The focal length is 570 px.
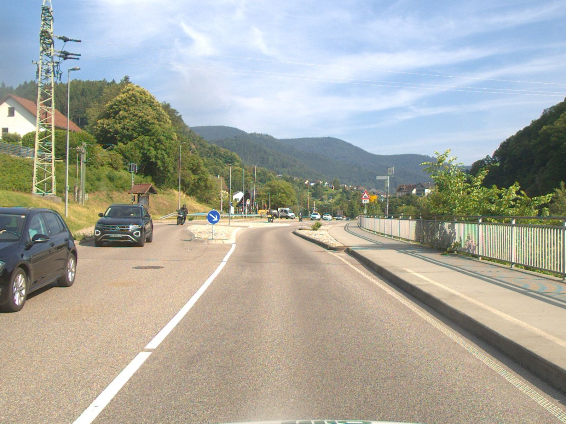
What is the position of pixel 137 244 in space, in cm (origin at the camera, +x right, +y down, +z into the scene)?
(-576, 123, 2273)

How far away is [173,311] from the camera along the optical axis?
331 inches

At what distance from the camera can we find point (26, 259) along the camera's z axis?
8459 millimetres

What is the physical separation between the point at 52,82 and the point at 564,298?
35942mm

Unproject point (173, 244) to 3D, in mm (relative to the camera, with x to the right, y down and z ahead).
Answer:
(-4495, 1258, 23529)

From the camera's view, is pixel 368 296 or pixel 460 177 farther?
pixel 460 177

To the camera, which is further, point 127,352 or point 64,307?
point 64,307

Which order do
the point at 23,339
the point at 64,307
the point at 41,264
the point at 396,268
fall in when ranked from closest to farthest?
the point at 23,339, the point at 64,307, the point at 41,264, the point at 396,268

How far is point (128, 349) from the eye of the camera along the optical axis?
20.0 ft

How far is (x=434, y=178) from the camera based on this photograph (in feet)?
63.9

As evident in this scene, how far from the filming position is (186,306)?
882 centimetres

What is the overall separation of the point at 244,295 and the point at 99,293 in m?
2.54

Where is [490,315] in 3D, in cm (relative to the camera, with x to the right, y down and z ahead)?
(271, 128, 739)

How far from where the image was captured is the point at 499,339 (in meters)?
6.50

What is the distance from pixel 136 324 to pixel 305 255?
39.8 feet

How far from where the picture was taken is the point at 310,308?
28.7ft

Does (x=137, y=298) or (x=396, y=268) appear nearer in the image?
(x=137, y=298)

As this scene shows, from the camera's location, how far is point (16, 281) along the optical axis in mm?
8530

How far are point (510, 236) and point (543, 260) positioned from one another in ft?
6.31

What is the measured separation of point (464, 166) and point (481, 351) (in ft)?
47.5

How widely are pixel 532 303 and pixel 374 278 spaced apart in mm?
5127

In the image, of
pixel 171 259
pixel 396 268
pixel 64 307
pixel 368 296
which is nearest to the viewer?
pixel 64 307

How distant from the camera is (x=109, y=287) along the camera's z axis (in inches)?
432
